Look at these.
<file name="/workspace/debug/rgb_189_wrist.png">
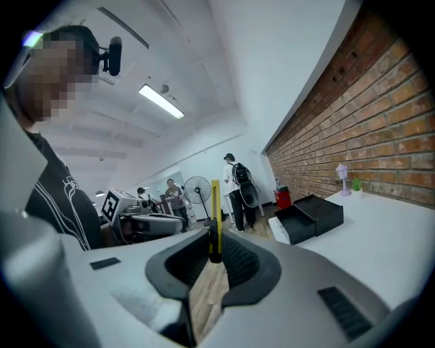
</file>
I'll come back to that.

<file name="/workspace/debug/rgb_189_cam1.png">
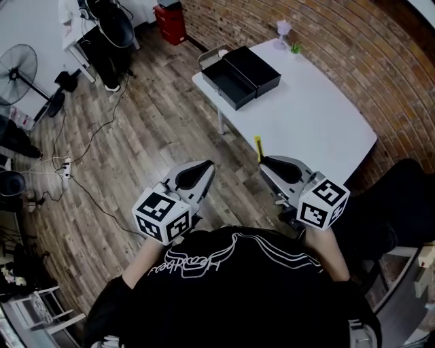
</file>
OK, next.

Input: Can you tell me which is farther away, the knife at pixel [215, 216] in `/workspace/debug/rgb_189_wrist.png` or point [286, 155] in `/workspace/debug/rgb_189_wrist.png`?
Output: point [286, 155] in `/workspace/debug/rgb_189_wrist.png`
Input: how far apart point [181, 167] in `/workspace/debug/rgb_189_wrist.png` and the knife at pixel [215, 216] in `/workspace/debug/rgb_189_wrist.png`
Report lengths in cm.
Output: 325
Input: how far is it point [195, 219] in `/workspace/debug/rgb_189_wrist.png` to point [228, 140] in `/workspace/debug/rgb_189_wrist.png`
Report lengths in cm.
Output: 256
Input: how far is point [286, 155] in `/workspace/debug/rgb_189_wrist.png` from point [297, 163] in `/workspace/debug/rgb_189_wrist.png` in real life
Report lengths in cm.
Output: 28
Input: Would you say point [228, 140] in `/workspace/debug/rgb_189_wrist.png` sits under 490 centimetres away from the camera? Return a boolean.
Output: True
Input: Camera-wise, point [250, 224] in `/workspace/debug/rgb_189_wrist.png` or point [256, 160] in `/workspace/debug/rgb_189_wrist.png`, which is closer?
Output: point [250, 224] in `/workspace/debug/rgb_189_wrist.png`
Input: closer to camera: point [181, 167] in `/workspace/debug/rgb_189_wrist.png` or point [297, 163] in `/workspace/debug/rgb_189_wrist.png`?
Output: point [297, 163] in `/workspace/debug/rgb_189_wrist.png`
